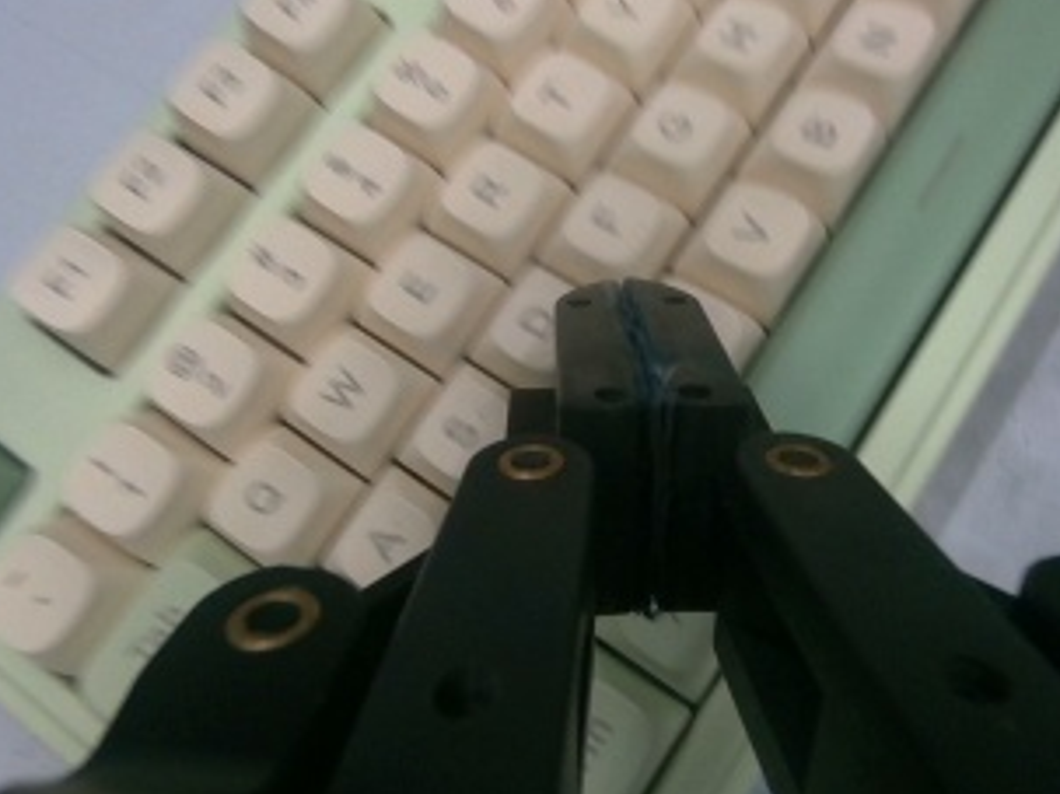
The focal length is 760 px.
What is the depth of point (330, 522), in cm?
10.9
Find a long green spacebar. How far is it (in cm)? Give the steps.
Pixel: (823, 369)
Edges: (885, 160), (987, 221)
Size in the image = √((987 − 885)² + (221 − 160)²) = 119 px
True size ≈ 1.8 cm
Depth = focal length × true size / size in the image = 760 × 1.8 / 119 = 11.5 cm
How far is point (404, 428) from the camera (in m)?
0.11
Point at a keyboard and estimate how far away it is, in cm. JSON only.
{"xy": [435, 148], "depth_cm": 12.0}
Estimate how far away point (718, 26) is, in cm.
12.0
